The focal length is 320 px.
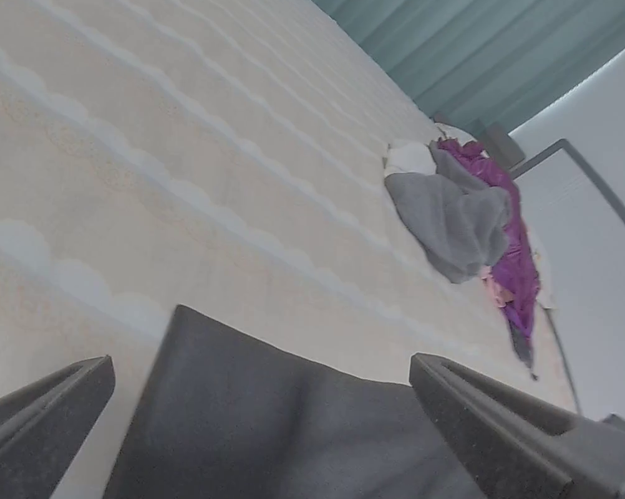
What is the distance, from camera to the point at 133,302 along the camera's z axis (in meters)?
0.122

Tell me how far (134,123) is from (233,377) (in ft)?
0.484

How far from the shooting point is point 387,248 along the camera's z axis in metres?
0.322

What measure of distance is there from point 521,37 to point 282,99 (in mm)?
1578

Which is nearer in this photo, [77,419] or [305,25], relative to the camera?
[77,419]

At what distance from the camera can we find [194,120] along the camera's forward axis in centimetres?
19.9

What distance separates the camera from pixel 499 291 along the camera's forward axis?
58.0 centimetres

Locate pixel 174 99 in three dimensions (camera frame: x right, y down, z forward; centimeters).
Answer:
(-9.3, -10.2, 19.3)

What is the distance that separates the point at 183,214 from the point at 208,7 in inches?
12.10

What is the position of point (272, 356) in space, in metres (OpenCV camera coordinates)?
(-0.018, 0.051, 0.151)

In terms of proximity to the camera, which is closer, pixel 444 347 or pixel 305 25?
pixel 444 347

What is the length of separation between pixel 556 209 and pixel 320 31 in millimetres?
1140

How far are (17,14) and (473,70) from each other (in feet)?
5.681

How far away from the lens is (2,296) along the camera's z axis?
0.083m

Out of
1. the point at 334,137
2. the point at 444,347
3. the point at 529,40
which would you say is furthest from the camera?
the point at 529,40

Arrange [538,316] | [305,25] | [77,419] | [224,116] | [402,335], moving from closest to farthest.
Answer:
[77,419], [224,116], [402,335], [305,25], [538,316]

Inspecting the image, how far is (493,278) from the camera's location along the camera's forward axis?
577mm

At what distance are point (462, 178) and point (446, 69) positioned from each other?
4.095 feet

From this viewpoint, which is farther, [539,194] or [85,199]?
[539,194]

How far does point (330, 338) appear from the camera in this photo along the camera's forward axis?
0.202 meters

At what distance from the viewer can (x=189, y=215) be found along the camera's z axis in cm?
16.3

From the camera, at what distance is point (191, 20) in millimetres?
259

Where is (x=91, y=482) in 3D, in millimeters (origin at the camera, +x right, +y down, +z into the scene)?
(-70, 83, 82)
